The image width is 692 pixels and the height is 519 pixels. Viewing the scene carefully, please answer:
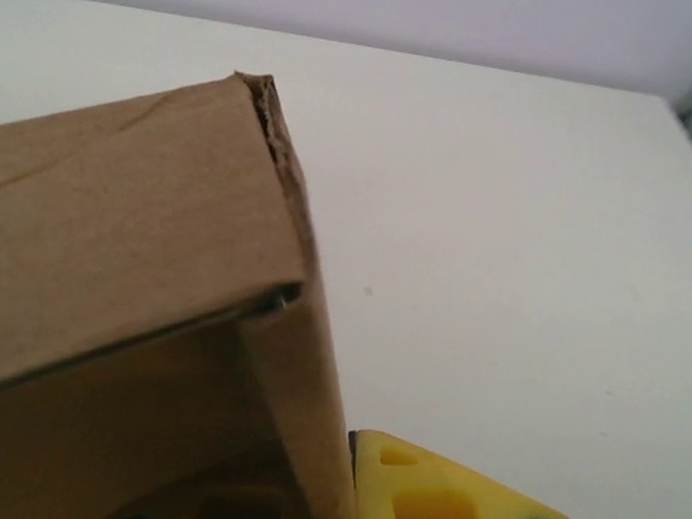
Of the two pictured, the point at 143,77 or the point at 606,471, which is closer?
the point at 606,471

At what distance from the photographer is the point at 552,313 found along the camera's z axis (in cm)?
35.8

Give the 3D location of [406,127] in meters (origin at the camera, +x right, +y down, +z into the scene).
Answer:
(0.046, -0.101, 0.423)

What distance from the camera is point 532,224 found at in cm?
40.1

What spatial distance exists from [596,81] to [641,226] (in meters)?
0.18

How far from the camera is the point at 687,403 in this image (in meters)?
0.35

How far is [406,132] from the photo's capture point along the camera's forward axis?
419mm

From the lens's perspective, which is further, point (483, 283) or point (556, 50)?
point (556, 50)

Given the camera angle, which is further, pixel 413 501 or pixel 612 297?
pixel 612 297

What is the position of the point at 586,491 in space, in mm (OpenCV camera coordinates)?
(128, 124, 294)

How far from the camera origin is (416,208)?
1.235 ft

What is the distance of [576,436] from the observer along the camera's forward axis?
311 millimetres

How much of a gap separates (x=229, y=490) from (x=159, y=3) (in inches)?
17.12

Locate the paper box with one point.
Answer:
(71, 231)

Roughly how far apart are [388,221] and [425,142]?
91mm

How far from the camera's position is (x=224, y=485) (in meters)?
0.07

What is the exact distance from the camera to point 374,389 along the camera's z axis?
293 mm

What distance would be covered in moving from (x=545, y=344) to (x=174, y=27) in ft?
1.14
